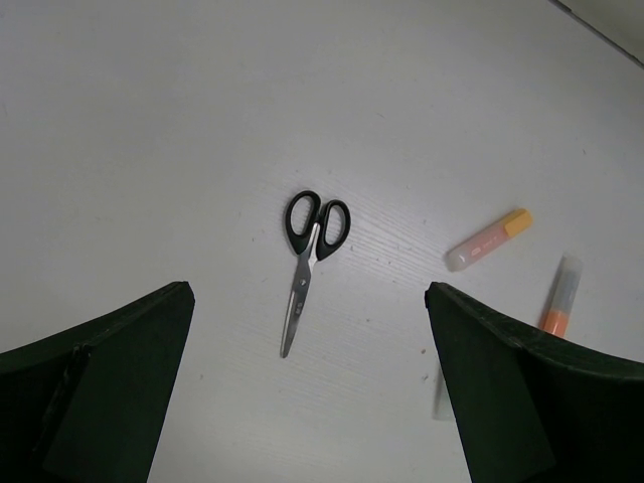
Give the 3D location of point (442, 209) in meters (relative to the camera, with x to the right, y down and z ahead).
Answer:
(0.128, -0.041, 0.427)

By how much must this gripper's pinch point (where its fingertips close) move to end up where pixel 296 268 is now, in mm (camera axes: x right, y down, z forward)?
(-21, 3, 222)

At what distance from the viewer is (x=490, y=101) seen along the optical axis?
1.519 ft

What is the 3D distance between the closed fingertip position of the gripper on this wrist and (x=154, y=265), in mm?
231

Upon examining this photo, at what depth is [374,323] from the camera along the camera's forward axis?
15.35 inches

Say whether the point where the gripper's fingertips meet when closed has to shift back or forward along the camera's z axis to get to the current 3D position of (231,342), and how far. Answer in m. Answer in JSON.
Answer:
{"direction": "forward", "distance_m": 0.197}

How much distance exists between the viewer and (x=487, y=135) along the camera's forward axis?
45.6 cm

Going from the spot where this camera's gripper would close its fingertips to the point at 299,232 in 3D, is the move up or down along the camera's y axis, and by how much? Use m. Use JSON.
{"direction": "up", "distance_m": 0.030}

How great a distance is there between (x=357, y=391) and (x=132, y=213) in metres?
0.261

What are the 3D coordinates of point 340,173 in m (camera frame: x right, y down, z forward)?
(0.016, -0.074, 0.395)

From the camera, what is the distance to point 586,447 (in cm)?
6.4

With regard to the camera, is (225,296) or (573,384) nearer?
(573,384)

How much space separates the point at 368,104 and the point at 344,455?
13.77 inches

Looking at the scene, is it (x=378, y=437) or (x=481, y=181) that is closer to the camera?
(x=378, y=437)

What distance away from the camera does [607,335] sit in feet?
1.585

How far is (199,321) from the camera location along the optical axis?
1.116 ft

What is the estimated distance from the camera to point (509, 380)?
8.7 centimetres

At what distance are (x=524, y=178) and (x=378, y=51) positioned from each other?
226 millimetres

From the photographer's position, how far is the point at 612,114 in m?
0.526

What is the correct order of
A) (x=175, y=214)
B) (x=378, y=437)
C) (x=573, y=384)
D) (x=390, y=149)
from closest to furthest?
(x=573, y=384) → (x=175, y=214) → (x=378, y=437) → (x=390, y=149)

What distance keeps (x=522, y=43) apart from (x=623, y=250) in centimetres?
29.5

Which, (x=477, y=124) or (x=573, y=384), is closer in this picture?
(x=573, y=384)

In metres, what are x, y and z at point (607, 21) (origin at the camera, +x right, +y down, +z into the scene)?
(0.391, -0.313, 0.541)

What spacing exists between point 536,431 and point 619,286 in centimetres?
53.9

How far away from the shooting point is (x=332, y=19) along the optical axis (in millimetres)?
410

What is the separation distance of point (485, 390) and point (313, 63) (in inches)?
14.80

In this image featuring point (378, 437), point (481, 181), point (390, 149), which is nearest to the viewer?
point (378, 437)
